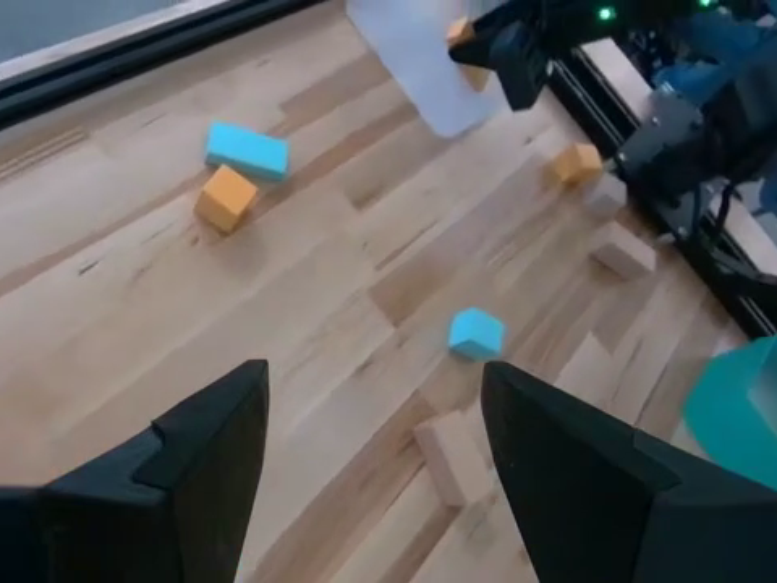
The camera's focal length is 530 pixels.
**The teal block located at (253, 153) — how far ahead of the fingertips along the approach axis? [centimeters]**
~31.6 cm

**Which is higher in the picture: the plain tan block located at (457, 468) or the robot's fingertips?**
The robot's fingertips

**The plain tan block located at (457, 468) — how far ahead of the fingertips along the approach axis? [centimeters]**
~21.1 cm

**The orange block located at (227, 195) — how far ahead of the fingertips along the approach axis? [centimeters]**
~26.8 cm

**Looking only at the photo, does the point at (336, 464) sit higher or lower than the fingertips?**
Lower

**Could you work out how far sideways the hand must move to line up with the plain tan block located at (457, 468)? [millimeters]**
Right 74 mm

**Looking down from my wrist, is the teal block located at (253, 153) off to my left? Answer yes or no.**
Yes

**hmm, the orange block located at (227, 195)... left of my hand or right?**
Left

